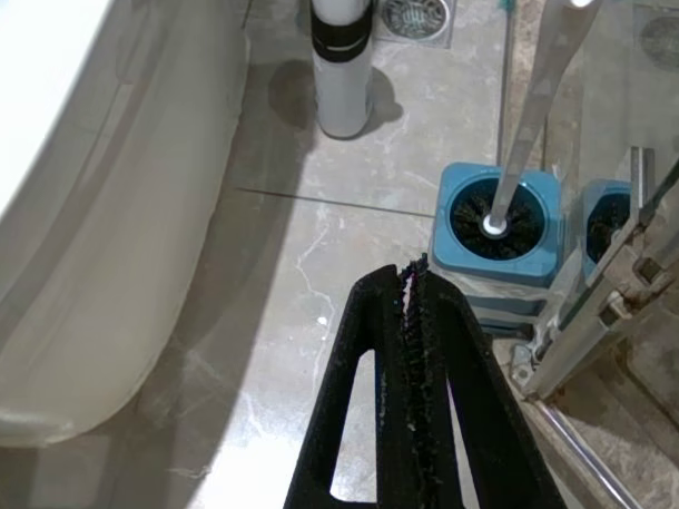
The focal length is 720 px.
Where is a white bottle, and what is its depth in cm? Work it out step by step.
Position in the image: (342, 50)
Edges: (312, 31), (371, 31)
Size in the image = 371 - 312 = 59 px
Physical size: about 5.6 cm
Distance = focal length * physical size / size in the image = 720 * 5.6 / 59 = 68.3 cm
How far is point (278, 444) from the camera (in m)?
0.701
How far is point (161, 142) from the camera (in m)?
0.581
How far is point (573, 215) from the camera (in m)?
0.550
